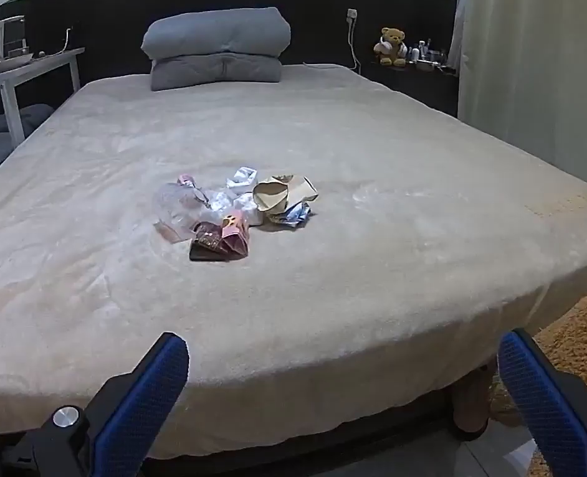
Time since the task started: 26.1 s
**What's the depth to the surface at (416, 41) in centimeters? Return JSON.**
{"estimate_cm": 220.6}

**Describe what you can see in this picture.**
A small pile of crumpled wrappers and paper lies on a large cream-covered bed, with grey bedding at the far end, a teddy bear in the background and your two gripper fingers at the lower edges.

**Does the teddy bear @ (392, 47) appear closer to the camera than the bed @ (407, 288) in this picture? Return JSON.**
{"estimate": false}

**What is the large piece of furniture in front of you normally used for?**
It is normally used for sleeping or resting on.

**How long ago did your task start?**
26.1 seconds ago

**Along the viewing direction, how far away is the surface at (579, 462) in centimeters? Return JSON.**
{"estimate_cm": 5.8}

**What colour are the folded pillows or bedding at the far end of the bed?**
They are grey.

